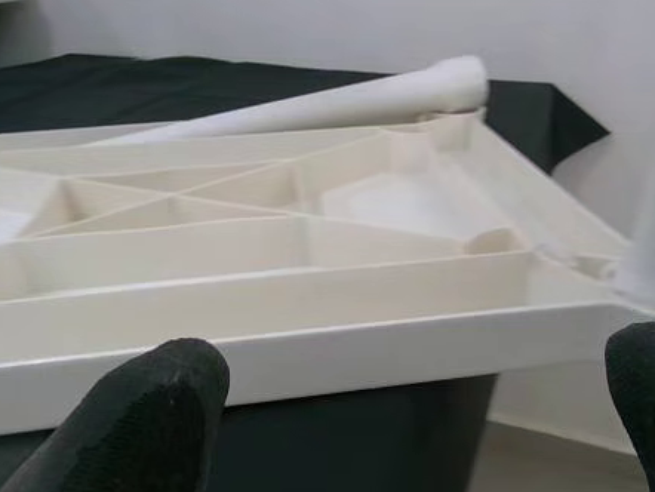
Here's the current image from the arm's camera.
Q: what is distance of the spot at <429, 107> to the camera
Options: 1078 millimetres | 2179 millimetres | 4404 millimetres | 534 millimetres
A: 534 millimetres
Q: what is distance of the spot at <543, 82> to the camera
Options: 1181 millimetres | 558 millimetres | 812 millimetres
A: 812 millimetres
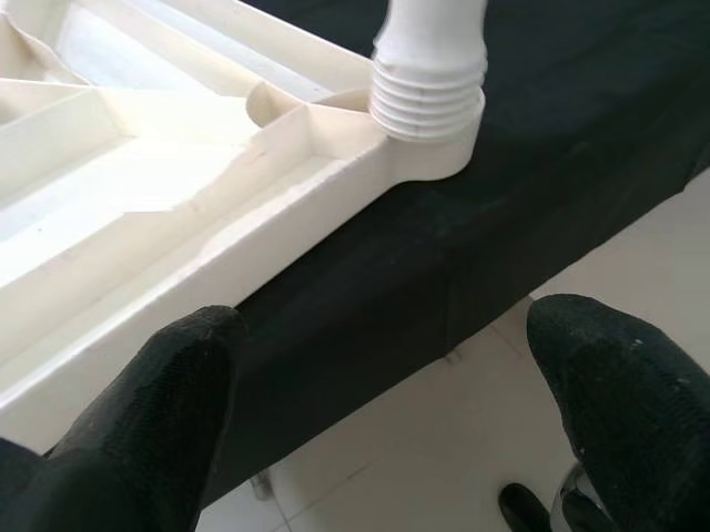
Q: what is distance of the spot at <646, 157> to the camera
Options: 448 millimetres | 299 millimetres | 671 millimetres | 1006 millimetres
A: 299 millimetres
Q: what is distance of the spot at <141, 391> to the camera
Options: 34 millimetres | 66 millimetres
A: 66 millimetres
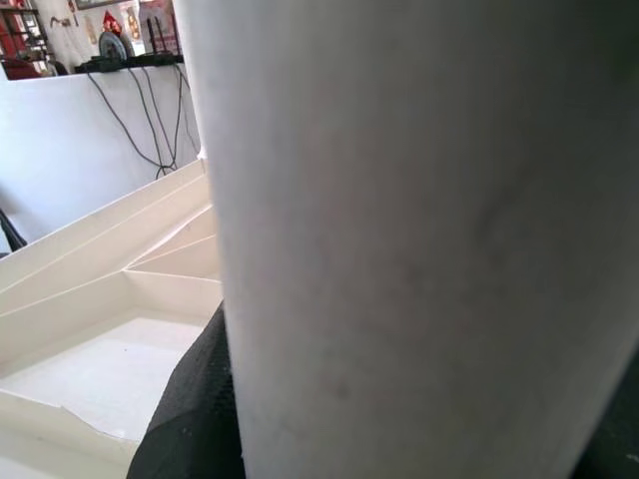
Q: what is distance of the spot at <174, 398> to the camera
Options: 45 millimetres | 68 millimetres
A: 68 millimetres
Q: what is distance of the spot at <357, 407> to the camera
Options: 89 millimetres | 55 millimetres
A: 55 millimetres
